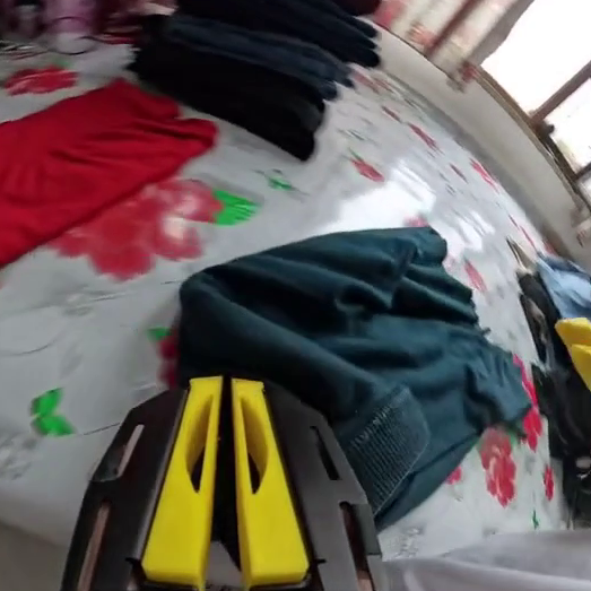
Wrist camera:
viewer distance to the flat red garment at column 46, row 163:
11 inches.
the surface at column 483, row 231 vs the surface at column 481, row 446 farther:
The surface at column 483, row 231.
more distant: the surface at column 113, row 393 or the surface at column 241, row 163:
The surface at column 241, row 163.
